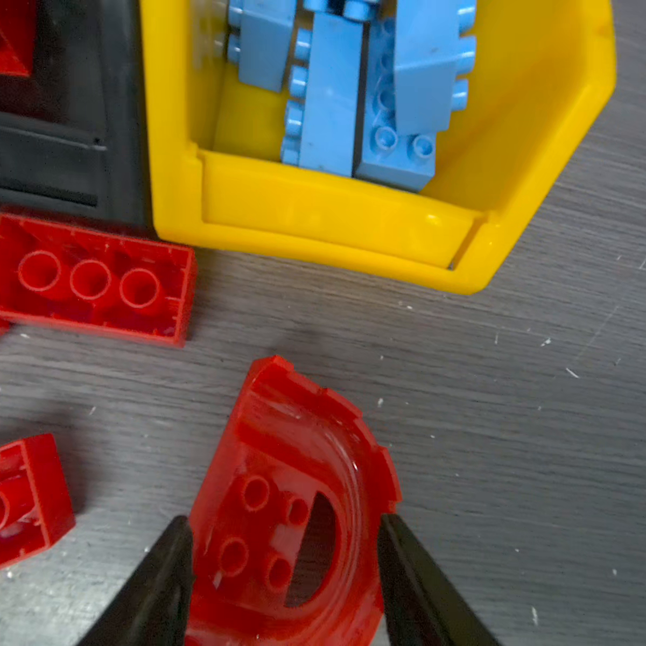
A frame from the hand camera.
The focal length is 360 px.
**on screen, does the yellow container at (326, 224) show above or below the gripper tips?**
above

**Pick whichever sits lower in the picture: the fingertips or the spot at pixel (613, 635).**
the spot at pixel (613, 635)

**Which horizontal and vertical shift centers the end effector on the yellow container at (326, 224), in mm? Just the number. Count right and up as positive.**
[14, 62]

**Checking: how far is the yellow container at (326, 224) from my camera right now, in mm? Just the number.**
119

